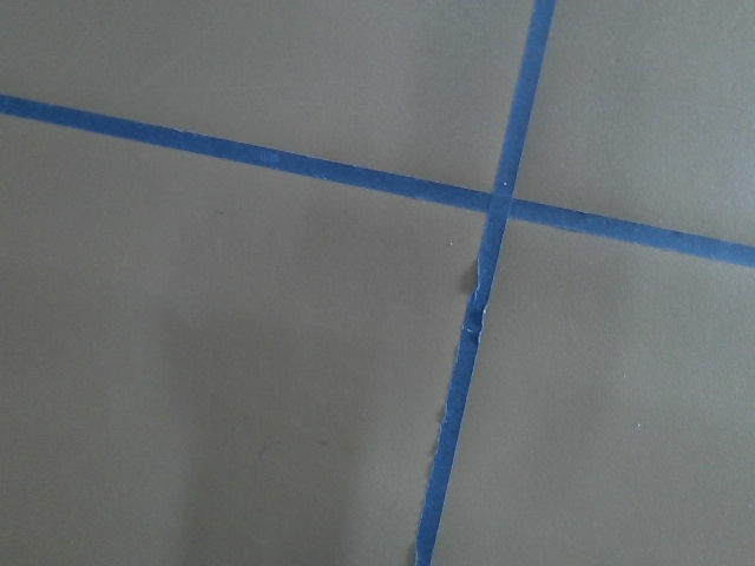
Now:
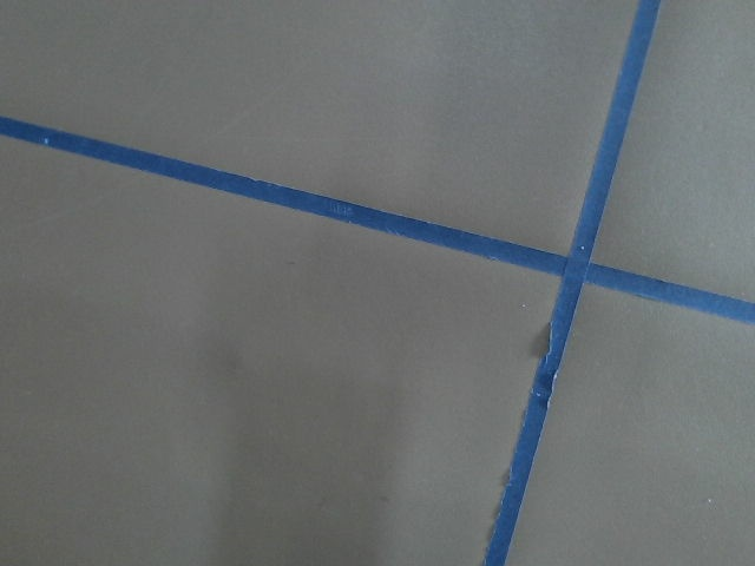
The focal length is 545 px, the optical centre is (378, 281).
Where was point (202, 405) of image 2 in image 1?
[137, 359]
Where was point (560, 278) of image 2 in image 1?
[485, 215]
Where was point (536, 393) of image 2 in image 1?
[466, 329]
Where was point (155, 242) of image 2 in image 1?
[82, 198]
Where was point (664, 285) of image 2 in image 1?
[585, 217]
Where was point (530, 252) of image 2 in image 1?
[454, 191]
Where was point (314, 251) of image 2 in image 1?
[242, 200]
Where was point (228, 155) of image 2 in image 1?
[151, 107]
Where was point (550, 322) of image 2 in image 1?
[477, 258]
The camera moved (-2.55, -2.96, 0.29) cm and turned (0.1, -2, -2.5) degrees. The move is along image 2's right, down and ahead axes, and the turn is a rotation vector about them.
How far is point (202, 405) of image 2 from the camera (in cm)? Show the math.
Match in image 1: (137, 359)
Lens distortion: small
With the camera's turn undone = (137, 359) rotated by (-0.1, 2, 2.5) degrees = (156, 349)
Disparity in y = 349 - 405 = -56 px
Pixels from centre = 349 - 281 = 68 px
Depth = (focal length * move down - pixels from centre * move ahead) / disparity = (545 * (-2.96) - 68 * 0.29) / (-56) = (-1613.2 - 19.72) / (-56) = -1632.92 / (-56) = 29.2 cm
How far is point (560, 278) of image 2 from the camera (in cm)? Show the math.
Match in image 1: (485, 215)
Lens distortion: small
With the camera's turn undone = (485, 215) rotated by (-0.1, 2, 2.5) degrees = (508, 221)
Disparity in y = 221 - 278 = -57 px
Pixels from centre = 221 - 281 = -60 px
Depth = (focal length * move down - pixels from centre * move ahead) / disparity = (545 * (-2.96) - (-60) * 0.29) / (-57) = (-1613.2 - (-17.4)) / (-57) = -1595.8 / (-57) = 28.0 cm
